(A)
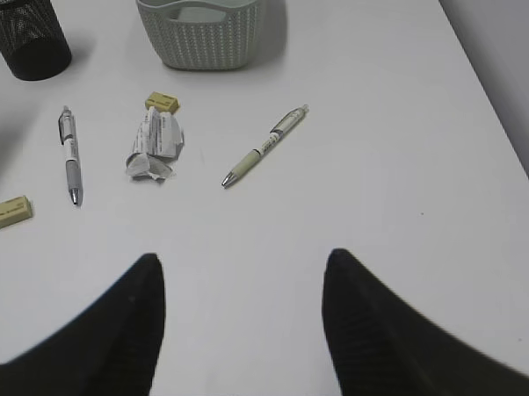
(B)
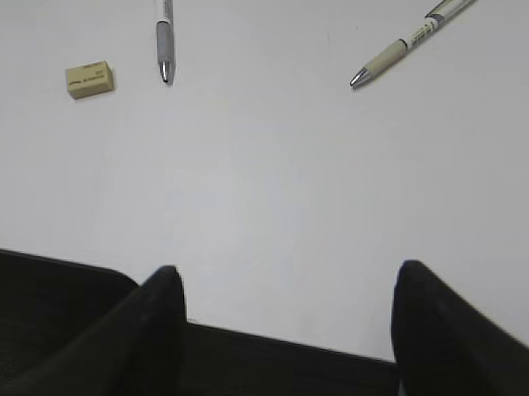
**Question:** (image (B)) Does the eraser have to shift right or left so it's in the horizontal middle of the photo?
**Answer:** Right.

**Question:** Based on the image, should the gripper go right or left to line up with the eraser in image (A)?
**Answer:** Left.

